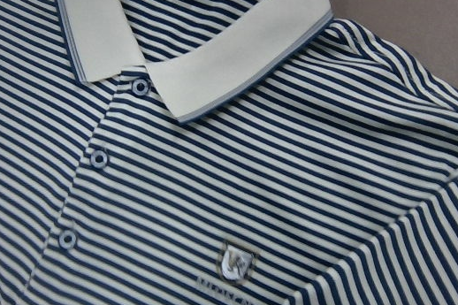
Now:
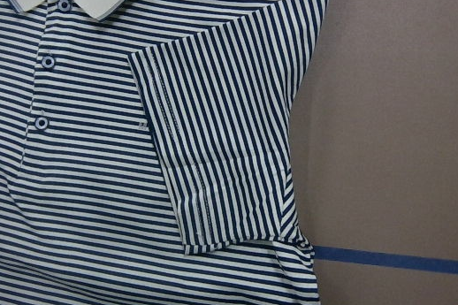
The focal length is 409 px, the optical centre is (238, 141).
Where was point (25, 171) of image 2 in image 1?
[27, 301]
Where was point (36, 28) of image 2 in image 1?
[96, 107]
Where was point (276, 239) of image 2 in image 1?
out of view
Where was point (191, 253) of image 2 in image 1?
out of view
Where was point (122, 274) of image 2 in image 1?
out of view
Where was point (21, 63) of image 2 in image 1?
[64, 147]
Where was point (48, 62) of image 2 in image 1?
[98, 159]
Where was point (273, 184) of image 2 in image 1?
out of view
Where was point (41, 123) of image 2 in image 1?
[68, 239]
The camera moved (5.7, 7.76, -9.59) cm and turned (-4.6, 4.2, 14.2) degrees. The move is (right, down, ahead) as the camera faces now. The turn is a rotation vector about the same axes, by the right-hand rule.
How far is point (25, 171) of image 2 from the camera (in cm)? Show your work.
Match in image 1: (27, 301)
Lens distortion: small
With the camera's turn undone = (27, 301) rotated by (4.6, -4.2, -14.2) degrees = (38, 320)
Parallax in y = 320 - 171 = 149 px
Pixels from centre = 320 - 141 = 179 px
Depth = (focal length × move down - pixels from centre × move ahead) / parallax = (409 × 7.76 - 179 × (-9.59)) / 149 = (3173.84 - (-1716.61)) / 149 = 4890.45 / 149 = 32.8 cm
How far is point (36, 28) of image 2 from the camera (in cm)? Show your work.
Match in image 1: (96, 107)
Lens distortion: small
With the camera's turn undone = (96, 107) rotated by (4.6, -4.2, -14.2) degrees = (52, 114)
Parallax in y = 114 - 28 = 86 px
Pixels from centre = 114 - 141 = -27 px
Depth = (focal length × move down - pixels from centre × move ahead) / parallax = (409 × 7.76 - (-27) × (-9.59)) / 86 = (3173.84 - 258.93) / 86 = 2914.91 / 86 = 33.9 cm
